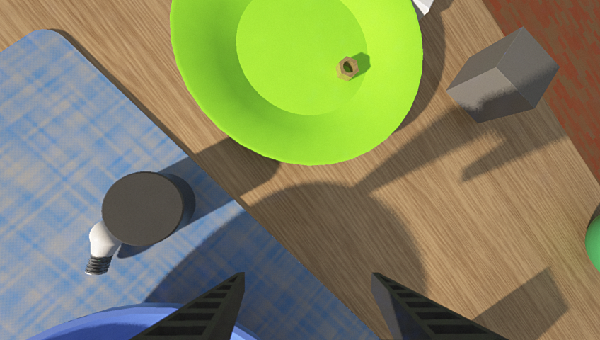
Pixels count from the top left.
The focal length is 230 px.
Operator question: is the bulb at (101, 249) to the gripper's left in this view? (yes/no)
yes
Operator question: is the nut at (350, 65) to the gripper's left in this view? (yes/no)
no
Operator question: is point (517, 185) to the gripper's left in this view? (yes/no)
no
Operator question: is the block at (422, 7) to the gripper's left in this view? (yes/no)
no
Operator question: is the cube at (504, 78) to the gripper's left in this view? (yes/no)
no
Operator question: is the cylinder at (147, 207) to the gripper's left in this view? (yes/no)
yes
